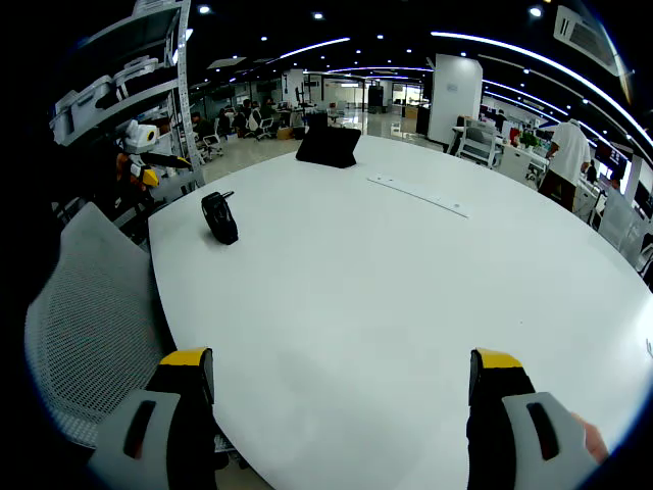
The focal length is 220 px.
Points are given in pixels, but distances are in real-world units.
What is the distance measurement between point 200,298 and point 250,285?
8.6 cm

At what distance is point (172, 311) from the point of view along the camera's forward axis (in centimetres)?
25.8

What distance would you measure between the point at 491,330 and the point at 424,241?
20.3 centimetres

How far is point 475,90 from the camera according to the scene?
3.11m

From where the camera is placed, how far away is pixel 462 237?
1.272 ft

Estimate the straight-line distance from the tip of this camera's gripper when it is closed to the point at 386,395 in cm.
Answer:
11.9

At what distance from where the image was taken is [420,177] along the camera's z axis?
2.055ft

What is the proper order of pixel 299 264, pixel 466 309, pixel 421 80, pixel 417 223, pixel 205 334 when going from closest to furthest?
1. pixel 205 334
2. pixel 466 309
3. pixel 299 264
4. pixel 417 223
5. pixel 421 80

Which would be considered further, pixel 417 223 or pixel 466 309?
pixel 417 223

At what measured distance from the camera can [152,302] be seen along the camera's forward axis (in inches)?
10.95

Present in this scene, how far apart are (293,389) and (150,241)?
50.4cm

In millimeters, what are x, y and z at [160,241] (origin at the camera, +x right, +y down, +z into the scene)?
(-423, -20, 400)

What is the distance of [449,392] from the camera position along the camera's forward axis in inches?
6.92

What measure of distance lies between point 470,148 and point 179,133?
3293 millimetres

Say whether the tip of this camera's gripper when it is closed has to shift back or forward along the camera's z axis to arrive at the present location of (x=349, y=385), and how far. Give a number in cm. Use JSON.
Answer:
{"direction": "forward", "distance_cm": 7.1}

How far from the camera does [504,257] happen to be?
0.34m

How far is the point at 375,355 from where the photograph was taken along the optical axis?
222mm

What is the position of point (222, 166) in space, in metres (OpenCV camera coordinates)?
(-1.914, -1.412, 3.158)

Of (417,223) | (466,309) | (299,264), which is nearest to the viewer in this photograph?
(466,309)

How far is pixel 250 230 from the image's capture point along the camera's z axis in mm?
415

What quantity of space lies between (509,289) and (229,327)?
0.44 m

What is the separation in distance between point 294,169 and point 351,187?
0.24 m

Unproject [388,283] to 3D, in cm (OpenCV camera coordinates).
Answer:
(7.7, 4.9, 30.5)

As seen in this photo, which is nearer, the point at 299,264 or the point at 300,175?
the point at 299,264

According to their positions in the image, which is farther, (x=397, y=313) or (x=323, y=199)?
(x=323, y=199)

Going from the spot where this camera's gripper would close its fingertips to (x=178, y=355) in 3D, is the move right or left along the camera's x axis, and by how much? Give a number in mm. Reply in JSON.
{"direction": "left", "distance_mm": 86}

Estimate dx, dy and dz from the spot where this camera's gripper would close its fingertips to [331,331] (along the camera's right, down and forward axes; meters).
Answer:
(-0.009, 0.037, 0.123)
